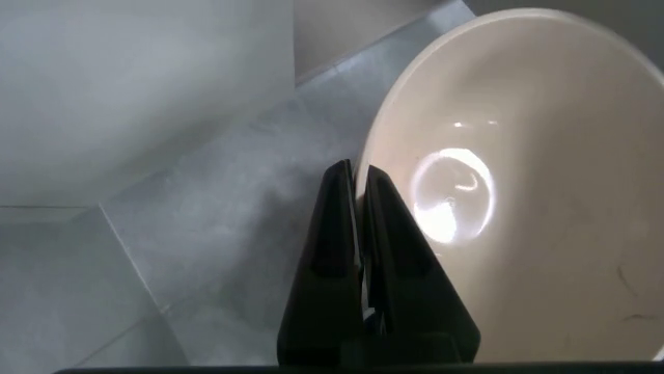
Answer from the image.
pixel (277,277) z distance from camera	67.7cm.
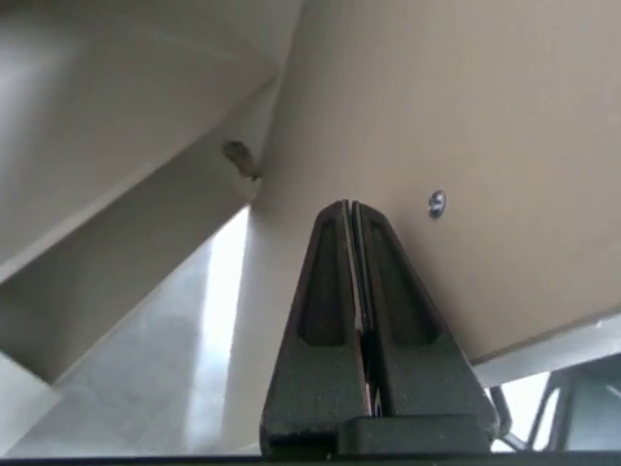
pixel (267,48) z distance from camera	48.6cm.
